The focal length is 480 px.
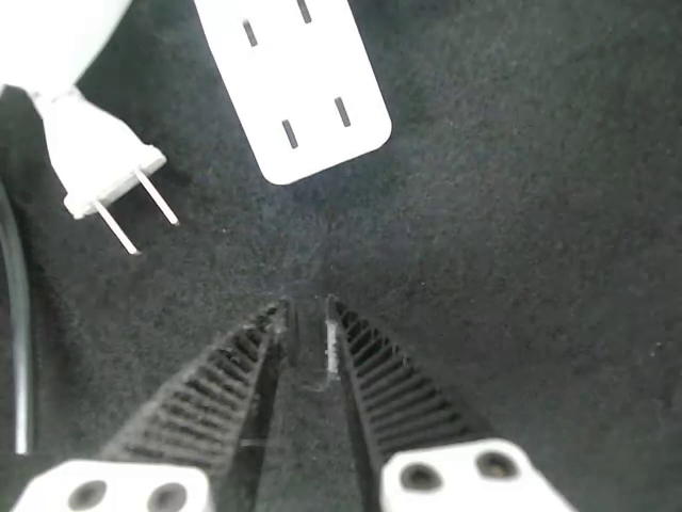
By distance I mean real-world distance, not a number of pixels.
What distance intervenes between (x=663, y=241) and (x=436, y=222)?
62 mm

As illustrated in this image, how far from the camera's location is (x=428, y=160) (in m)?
0.124

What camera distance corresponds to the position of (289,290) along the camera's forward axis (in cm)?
13.2

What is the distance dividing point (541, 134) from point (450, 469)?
86 mm

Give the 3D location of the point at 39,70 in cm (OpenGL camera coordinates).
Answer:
(-6.2, 3.7, -10.2)

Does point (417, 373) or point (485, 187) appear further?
point (485, 187)

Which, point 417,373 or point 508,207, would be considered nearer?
point 417,373

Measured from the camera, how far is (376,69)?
0.118m

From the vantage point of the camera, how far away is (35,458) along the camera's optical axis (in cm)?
14.4

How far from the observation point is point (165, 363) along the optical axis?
0.137 m

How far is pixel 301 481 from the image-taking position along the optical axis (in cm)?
14.8

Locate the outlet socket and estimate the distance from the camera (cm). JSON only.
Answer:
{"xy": [292, 80], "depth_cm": 10.4}

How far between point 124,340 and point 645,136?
148 millimetres

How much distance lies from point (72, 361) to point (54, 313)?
1.5cm

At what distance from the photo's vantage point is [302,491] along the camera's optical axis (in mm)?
149

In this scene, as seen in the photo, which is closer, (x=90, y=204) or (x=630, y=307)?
(x=90, y=204)

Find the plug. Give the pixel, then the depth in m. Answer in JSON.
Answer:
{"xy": [90, 161], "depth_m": 0.111}

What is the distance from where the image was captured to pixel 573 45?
0.117 meters

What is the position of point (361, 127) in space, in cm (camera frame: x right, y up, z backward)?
(0.6, 2.7, -10.6)

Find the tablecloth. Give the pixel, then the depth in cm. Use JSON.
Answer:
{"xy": [512, 213], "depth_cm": 12.8}
